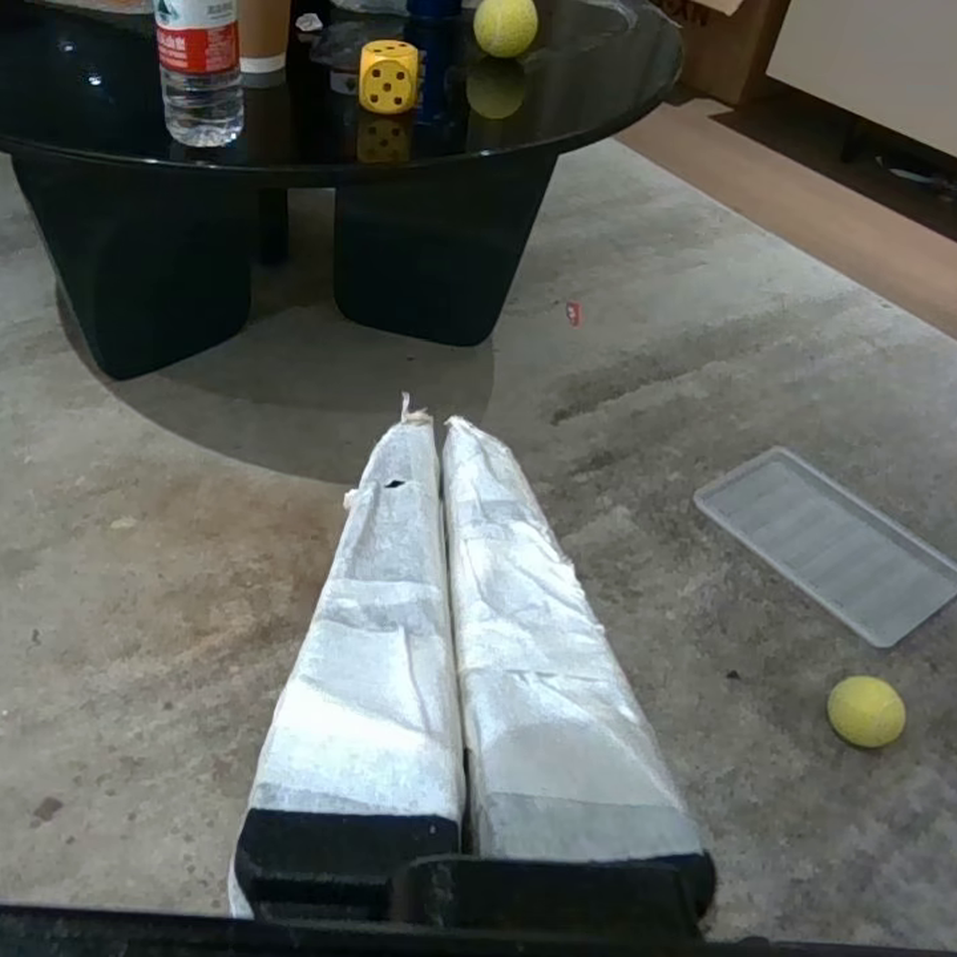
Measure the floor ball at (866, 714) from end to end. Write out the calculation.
Actual span ≈ 6.8 cm
Edges: (866, 675), (866, 748)
Span in pixels = 748 - 675 = 73 px
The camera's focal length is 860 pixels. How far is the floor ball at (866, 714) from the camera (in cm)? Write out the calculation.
Distance from the camera = focal length * actual span / span in pixels = 860 * 6.8 / 73 = 80.1 cm
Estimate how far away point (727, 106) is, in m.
2.01
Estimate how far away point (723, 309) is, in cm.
138.2
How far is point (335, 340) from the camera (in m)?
1.27
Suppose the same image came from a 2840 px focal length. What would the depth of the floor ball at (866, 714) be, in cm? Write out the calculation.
Distance from the camera = focal length * actual span / span in pixels = 2840 * 6.8 / 73 = 264.5 cm
